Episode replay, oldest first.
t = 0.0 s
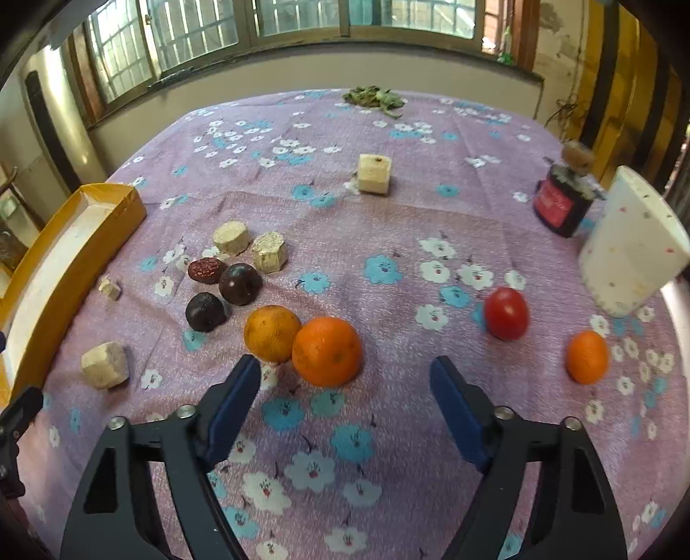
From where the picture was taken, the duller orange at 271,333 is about 12.9cm away.
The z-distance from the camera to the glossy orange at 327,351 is 11.9cm.
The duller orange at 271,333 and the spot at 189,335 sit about 7.0cm from each other.
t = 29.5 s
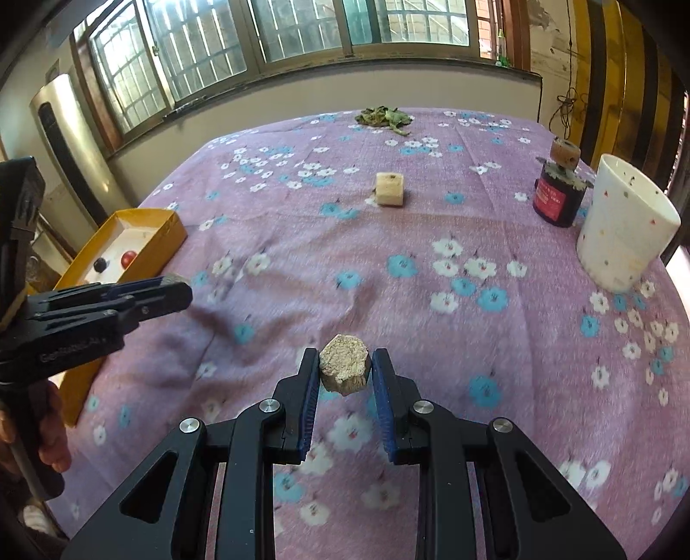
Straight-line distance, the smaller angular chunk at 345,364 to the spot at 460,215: 20.4cm.
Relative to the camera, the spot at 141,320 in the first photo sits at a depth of 16.3cm.
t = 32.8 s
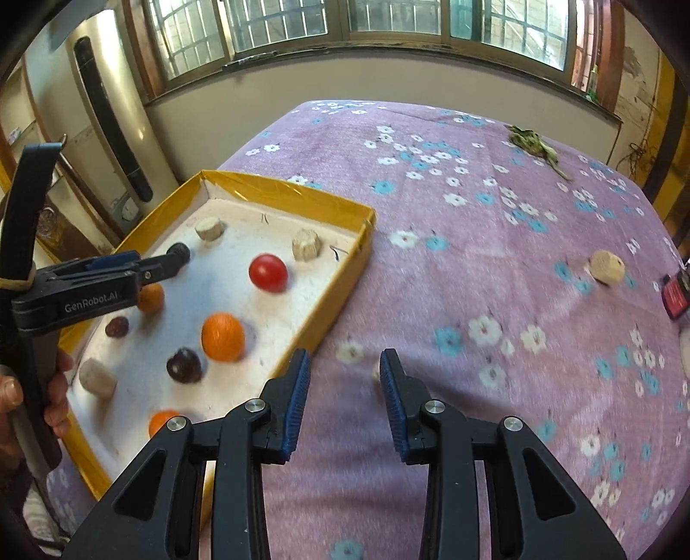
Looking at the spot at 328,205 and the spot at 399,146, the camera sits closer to the spot at 328,205.
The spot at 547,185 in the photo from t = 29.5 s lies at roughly 19.8cm from the camera.
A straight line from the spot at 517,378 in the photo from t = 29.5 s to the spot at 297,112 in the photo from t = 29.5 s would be 133.0cm long.
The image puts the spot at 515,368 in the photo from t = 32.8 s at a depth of 15.5cm.
